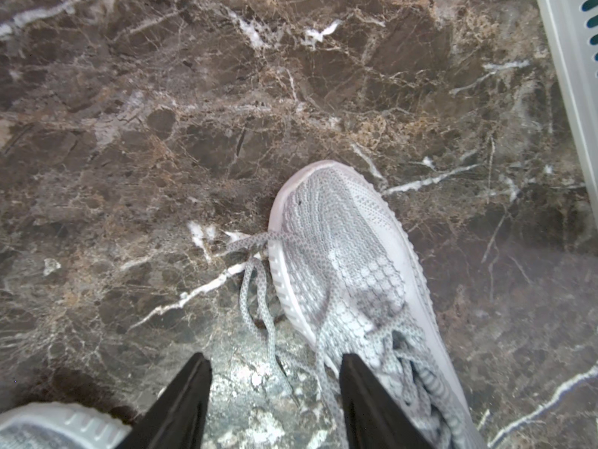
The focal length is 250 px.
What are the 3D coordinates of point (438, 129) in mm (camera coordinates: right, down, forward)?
(106, -69, 205)

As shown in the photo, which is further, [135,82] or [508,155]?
[508,155]

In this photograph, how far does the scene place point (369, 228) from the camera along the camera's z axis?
156mm

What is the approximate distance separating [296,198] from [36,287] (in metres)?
0.158

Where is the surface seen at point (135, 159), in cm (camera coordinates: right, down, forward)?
(-9.9, -3.7, 14.3)

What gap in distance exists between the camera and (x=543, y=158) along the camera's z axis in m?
0.239

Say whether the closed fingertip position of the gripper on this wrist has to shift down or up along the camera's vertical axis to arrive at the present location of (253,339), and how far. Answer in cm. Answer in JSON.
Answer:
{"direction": "down", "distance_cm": 2.4}

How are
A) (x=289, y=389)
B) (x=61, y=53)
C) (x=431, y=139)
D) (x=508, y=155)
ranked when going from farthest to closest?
(x=508, y=155), (x=431, y=139), (x=289, y=389), (x=61, y=53)

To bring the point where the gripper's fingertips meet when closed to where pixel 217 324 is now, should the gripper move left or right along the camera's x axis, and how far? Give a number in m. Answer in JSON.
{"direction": "left", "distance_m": 0.046}

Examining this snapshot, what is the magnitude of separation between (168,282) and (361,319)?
119 mm

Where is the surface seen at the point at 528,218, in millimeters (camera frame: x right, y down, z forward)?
(197, -5, 238)

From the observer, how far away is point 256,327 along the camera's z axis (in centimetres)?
16.8

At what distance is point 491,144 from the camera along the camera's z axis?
0.726 ft

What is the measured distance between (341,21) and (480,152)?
147 mm

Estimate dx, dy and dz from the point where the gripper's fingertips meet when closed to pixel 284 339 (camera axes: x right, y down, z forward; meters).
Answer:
(-0.002, 0.026, 0.084)

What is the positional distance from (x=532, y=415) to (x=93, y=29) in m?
0.447

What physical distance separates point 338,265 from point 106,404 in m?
0.165

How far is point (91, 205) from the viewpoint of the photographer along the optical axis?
0.450 ft

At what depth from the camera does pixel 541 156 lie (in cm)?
23.8

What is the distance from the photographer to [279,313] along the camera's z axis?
0.176 metres

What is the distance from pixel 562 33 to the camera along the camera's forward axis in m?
0.217

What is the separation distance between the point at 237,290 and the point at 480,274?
0.664ft

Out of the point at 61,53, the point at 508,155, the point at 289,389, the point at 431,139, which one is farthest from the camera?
the point at 508,155

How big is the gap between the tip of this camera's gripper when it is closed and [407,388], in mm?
89

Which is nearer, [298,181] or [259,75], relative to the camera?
[298,181]

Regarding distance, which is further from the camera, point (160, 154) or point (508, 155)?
point (508, 155)

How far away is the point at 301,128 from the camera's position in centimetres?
17.3
